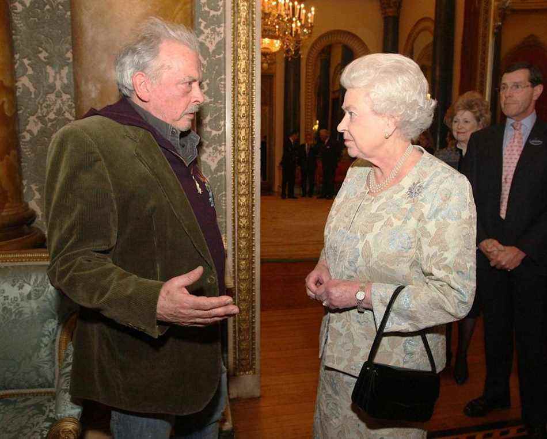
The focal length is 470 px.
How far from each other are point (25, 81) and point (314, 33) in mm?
12037

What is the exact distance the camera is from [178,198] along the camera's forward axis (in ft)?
4.23

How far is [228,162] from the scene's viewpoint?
264 centimetres

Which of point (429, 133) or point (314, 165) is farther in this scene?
point (314, 165)

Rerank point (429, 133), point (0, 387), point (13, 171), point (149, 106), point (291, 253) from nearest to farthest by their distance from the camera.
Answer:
point (149, 106) → point (0, 387) → point (13, 171) → point (291, 253) → point (429, 133)

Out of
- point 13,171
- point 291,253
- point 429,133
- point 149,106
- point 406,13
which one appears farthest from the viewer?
point 406,13

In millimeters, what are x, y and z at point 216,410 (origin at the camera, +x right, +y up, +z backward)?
(-213, -718, -1751)

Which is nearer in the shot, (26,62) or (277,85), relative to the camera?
(26,62)

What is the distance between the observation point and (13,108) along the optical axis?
2402 mm

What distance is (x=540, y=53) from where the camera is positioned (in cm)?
714

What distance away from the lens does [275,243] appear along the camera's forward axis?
683 centimetres

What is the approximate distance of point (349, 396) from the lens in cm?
155

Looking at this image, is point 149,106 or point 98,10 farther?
point 98,10

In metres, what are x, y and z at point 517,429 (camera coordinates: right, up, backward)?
(1.36, -1.17, -2.60)

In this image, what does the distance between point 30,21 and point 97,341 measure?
193 centimetres

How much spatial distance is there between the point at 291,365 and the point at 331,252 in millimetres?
2021

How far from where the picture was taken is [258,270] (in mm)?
2861

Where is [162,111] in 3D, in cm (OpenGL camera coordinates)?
(-34, 33, -142)

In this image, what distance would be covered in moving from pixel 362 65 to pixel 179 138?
0.61 meters

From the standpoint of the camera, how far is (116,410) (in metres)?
1.42

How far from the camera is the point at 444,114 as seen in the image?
27.1 feet

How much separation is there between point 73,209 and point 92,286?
0.20m

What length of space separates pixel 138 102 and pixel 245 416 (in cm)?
207
